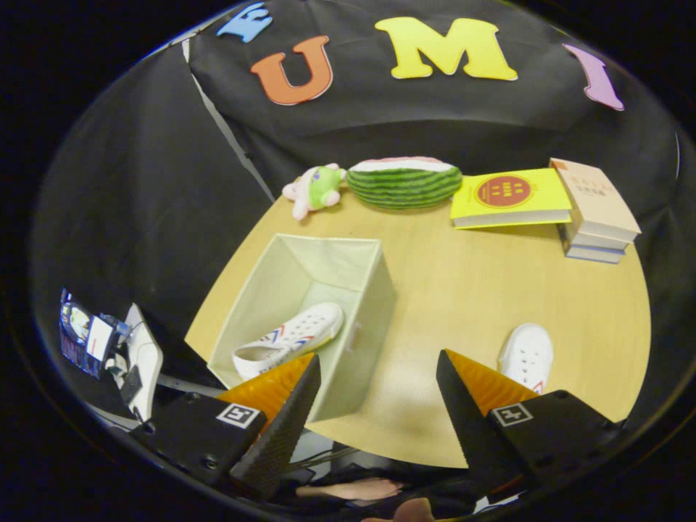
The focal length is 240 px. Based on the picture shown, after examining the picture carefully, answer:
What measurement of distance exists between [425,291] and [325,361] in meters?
0.240

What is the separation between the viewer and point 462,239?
47.5 cm

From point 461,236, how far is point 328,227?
359 millimetres

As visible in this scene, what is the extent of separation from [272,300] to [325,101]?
80.1 cm

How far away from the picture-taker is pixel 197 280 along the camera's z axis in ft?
3.359

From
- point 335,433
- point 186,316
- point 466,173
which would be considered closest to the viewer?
point 335,433

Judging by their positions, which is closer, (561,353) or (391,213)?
(561,353)

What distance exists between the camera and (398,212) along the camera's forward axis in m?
0.605

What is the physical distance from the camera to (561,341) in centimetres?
25.5

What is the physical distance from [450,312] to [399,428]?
0.819 ft

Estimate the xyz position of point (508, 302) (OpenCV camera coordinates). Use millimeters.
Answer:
(283, 84, 346)

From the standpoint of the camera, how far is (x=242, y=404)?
0.263 feet

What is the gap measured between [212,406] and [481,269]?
471mm

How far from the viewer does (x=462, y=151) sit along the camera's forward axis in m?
0.632

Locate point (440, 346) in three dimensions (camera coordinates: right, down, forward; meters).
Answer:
(0.150, 0.164, 0.349)

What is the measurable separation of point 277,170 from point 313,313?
3.327 feet

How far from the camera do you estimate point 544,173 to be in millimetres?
390

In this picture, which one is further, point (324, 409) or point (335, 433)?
point (335, 433)

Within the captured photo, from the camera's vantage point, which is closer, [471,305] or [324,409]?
[324,409]

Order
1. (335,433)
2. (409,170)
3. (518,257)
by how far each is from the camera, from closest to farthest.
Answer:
(335,433), (518,257), (409,170)

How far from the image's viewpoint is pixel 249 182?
1144mm

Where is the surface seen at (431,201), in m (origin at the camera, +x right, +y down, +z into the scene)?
(0.196, -0.166, 0.532)

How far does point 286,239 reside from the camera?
40.3 cm
